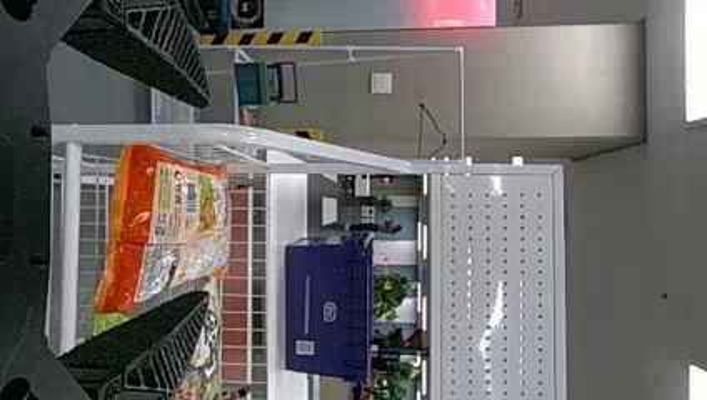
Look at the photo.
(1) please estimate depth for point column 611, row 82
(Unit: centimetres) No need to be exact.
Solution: 205
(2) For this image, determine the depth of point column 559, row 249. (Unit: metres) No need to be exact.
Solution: 0.52
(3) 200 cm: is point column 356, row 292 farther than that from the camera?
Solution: No
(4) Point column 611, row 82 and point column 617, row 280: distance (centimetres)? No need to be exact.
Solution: 122
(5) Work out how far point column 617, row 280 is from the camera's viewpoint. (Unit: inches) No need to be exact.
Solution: 89
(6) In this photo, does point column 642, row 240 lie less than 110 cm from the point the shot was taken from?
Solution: No
